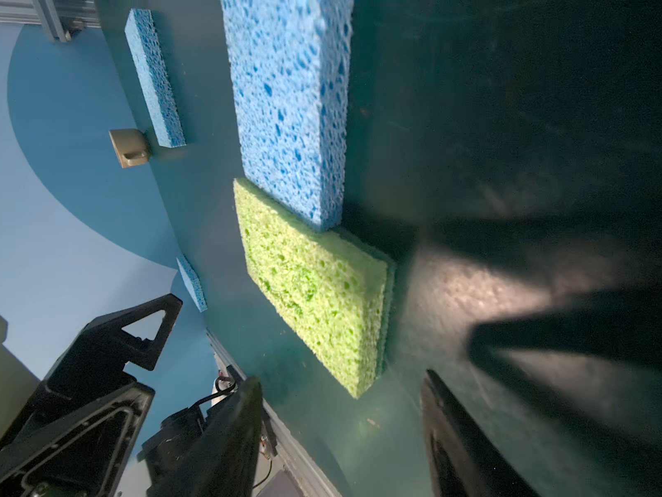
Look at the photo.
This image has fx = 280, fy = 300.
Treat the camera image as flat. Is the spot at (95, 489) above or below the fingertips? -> below
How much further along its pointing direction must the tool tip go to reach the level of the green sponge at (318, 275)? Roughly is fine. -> 0.04 meters
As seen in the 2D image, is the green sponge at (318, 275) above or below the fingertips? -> above
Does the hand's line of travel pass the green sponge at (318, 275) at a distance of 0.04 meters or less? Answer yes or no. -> yes
